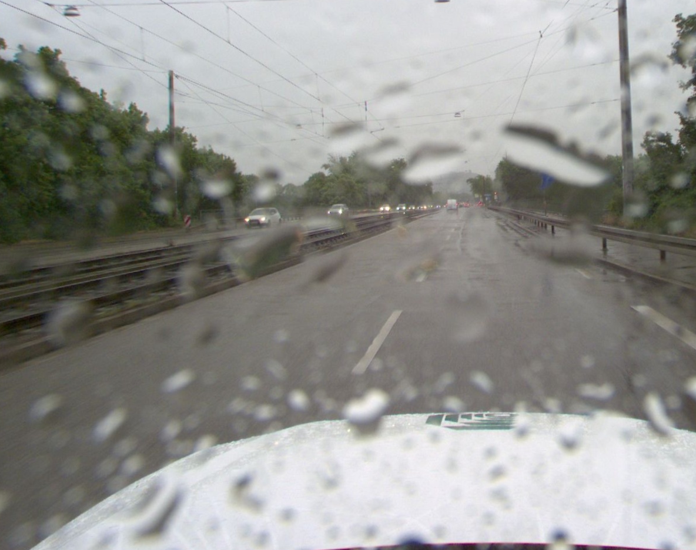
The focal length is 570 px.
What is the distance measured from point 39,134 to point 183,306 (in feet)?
88.2

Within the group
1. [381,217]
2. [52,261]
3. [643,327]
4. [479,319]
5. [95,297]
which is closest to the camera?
[643,327]

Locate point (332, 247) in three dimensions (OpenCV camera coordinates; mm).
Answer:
(-331, -938, 18876)

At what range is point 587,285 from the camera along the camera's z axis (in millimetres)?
9260

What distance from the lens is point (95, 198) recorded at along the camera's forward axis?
3495cm

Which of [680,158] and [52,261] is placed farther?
[680,158]

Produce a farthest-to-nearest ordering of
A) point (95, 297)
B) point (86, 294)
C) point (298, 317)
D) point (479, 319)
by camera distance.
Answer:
point (86, 294) → point (95, 297) → point (298, 317) → point (479, 319)

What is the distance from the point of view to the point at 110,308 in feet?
27.1

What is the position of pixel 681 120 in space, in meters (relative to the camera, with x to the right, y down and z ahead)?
(14.29, -6.45, 21.57)

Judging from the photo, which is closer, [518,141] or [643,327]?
[643,327]

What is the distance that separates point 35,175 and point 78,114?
21.0 ft

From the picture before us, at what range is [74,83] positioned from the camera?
3976 centimetres

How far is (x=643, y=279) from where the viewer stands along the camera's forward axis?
976 cm

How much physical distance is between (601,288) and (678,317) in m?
2.45

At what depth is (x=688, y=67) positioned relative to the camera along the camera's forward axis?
68.2 feet

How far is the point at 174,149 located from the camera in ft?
159

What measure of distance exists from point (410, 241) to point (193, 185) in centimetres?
3563

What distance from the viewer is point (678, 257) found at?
38.1ft

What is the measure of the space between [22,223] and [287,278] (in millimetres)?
25606

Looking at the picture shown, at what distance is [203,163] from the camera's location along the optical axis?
174 ft

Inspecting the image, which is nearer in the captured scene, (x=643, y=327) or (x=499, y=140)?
(x=643, y=327)

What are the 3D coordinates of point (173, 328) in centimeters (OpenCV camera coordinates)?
(-200, 58, 765)

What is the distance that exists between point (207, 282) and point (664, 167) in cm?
1817
